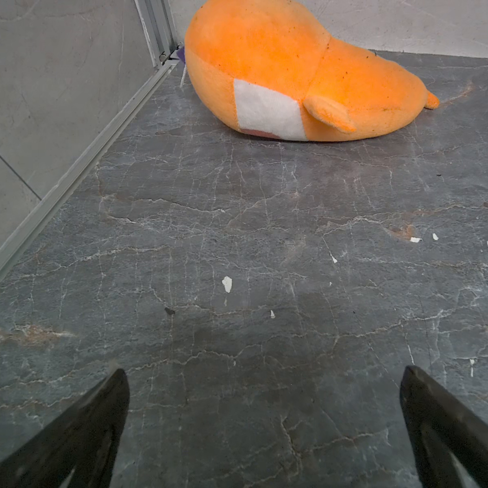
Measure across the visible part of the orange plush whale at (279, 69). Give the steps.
True size: about 17.8 cm
Edge pixels: (186, 67), (411, 73)
Size in pixels = sqrt((411 - 186)^2 + (73 - 67)^2) = 225 px
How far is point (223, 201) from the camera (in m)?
0.21
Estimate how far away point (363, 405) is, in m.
0.14
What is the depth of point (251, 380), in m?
0.14
